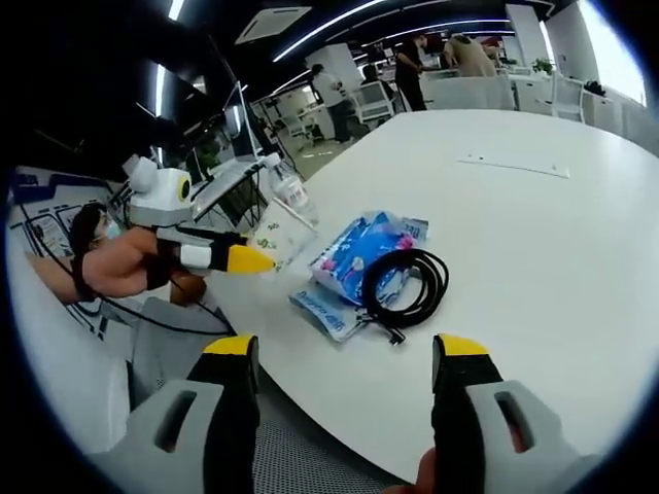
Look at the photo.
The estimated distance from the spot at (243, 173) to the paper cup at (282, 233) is 0.418 m.
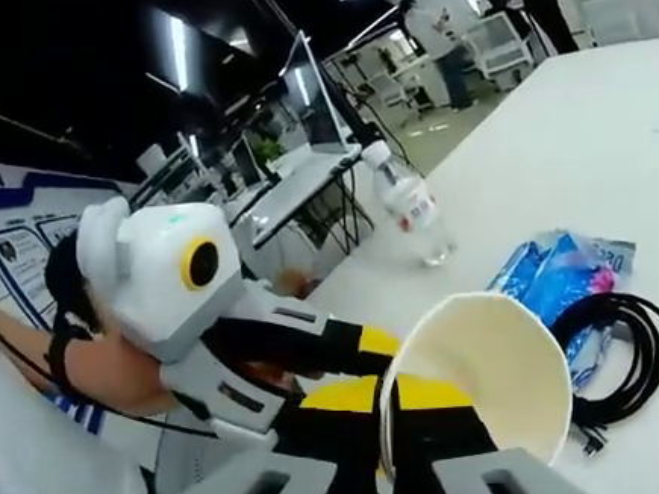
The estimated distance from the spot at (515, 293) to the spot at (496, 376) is 0.173 m.
